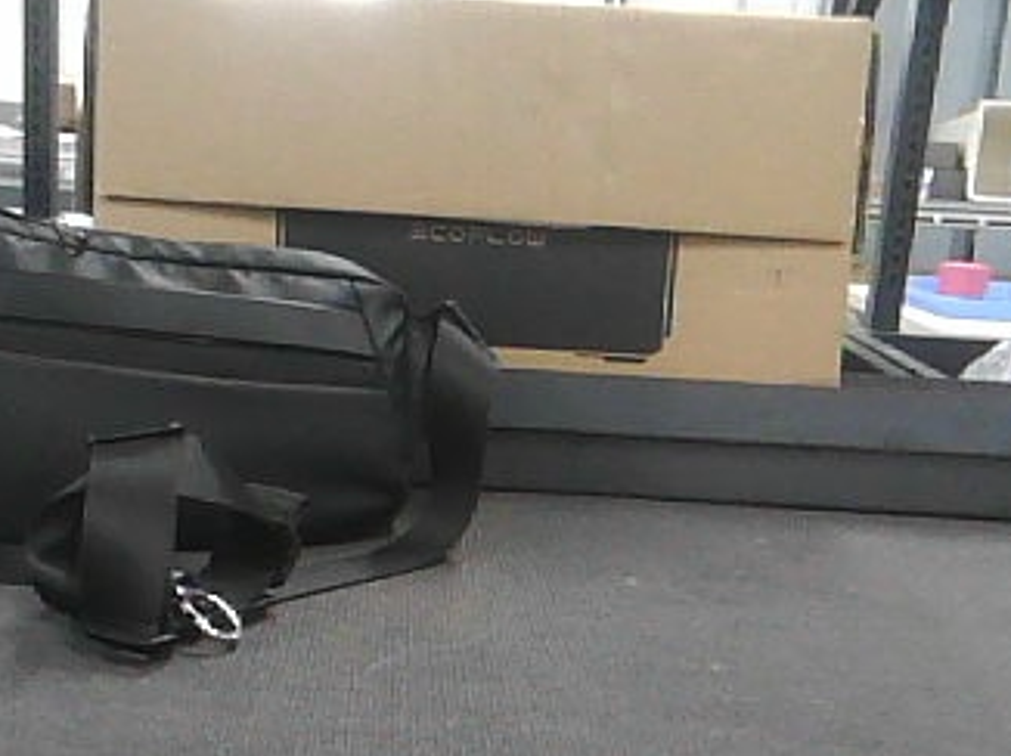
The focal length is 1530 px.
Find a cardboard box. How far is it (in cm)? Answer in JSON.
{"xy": [621, 181], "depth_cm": 88.6}
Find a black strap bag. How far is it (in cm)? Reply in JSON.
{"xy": [283, 438], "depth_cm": 76.4}
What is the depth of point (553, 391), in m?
0.89
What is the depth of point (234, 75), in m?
0.87
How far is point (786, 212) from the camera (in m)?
0.89
